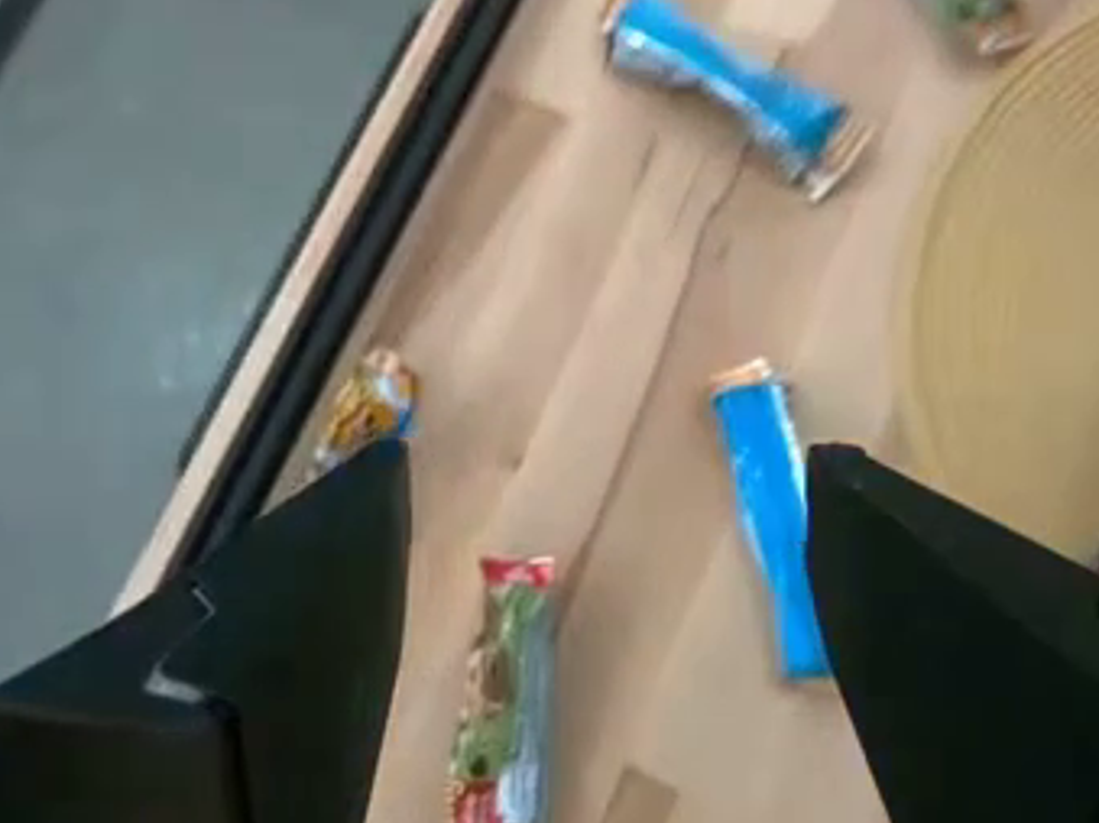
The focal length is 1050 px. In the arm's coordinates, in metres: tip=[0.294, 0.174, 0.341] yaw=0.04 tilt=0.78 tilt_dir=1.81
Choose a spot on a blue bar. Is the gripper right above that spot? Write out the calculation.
Blue bar: at (769, 526)
Where the gripper would land: (707, 686)
Error right in the image ~ 0.028 m
Error up in the image ~ 0.056 m
Image right, in the arm's axes = (cos(yaw), sin(yaw)) = (cos(0.04), sin(0.04)) = (0.999, 0.040)
Image up, in the arm's axes = (-sin(yaw), cos(yaw)) = (-0.040, 0.999)
Move = error right * image right + error up * image up = 0.028 * (0.999, 0.040) + 0.056 * (-0.040, 0.999) = (0.026, 0.057) m
Target = tip + move = (0.294, 0.174) + (0.026, 0.057) = (0.320, 0.231) m
Distance to move = sqrt(0.026**2 + 0.057**2) = 0.063 m
Lined up (within 0.02 m)? 0.063 >= 0.02, so no
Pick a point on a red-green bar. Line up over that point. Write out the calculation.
Red-green bar: at (504, 688)
Where the gripper would land: (707, 686)
Error right in the image ~ -0.075 m
Error up in the image ~ -0.001 m
Image right, in the arm's axes = (cos(yaw), sin(yaw)) = (cos(0.04), sin(0.04)) = (0.999, 0.040)
Image up, in the arm's axes = (-sin(yaw), cos(yaw)) = (-0.040, 0.999)
Move = error right * image right + error up * image up = -0.075 * (0.999, 0.040) + (-0.001) * (-0.040, 0.999) = (-0.075, -0.004) m
Target = tip + move = (0.294, 0.174) + (-0.075, -0.004) = (0.219, 0.170) m
Distance to move = sqrt((-0.075)**2 + (-0.004)**2) = 0.075 m
Already lined up (within 0.02 m)? 0.075 >= 0.02, so no
